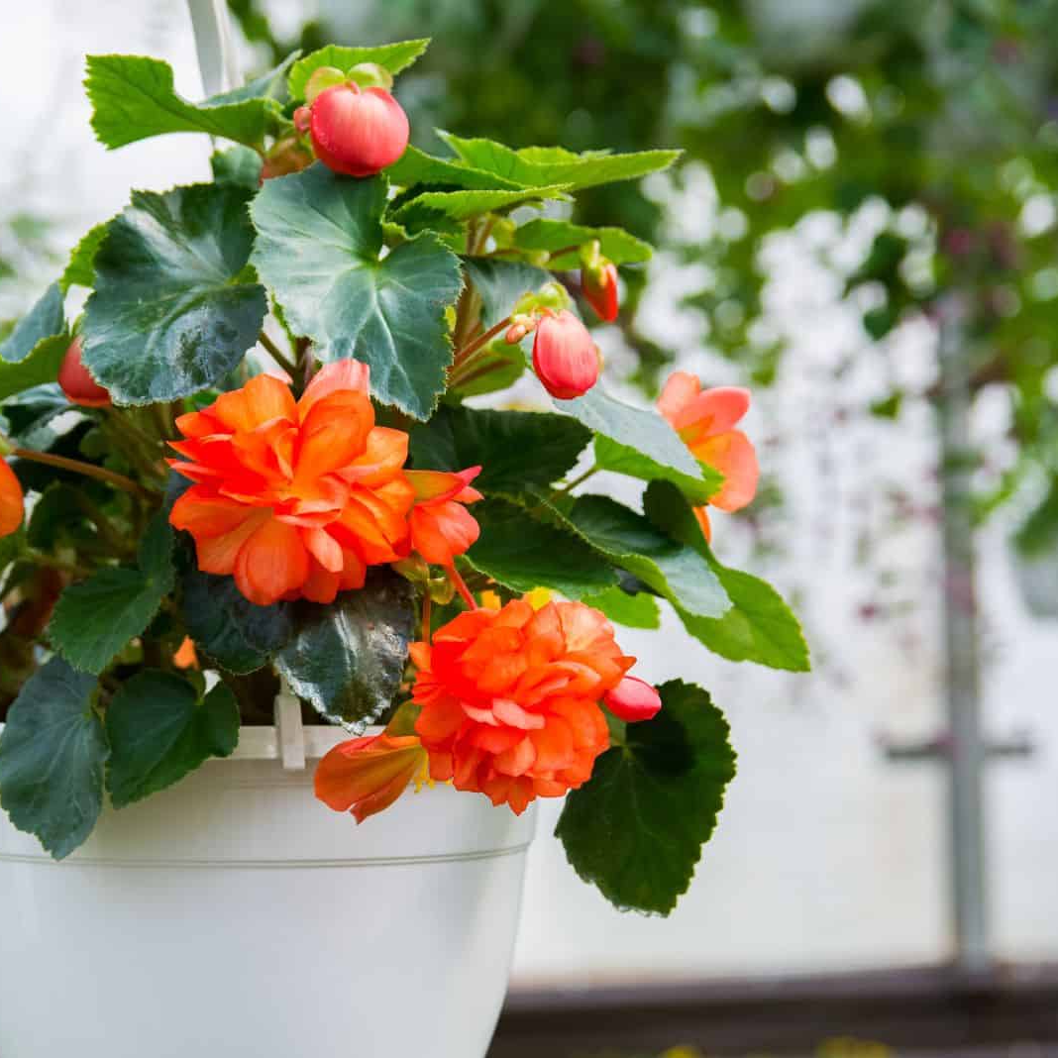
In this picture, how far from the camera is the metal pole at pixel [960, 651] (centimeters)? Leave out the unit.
241.3

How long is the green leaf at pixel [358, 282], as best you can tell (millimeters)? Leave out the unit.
100

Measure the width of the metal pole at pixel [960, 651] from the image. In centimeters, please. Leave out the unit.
3.3

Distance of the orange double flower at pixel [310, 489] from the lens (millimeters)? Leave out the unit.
751

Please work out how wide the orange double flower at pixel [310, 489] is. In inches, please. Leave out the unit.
4.3

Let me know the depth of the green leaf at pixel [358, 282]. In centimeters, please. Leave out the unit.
79.8

